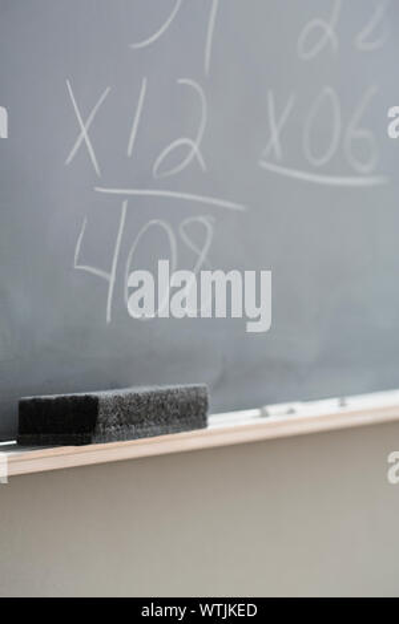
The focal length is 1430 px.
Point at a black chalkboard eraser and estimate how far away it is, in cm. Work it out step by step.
Location: (111, 414)
Opposite edges: (19, 424), (208, 405)
Span in pixels = √((208 - 19)² + (424 - 405)²) = 190 px
Real span ≈ 11.5 cm
Depth = focal length × real span / span in pixels = 1430 × 11.5 / 190 = 86.6 cm
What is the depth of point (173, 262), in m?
0.934
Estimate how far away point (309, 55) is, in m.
1.000
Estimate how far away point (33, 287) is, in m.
0.875
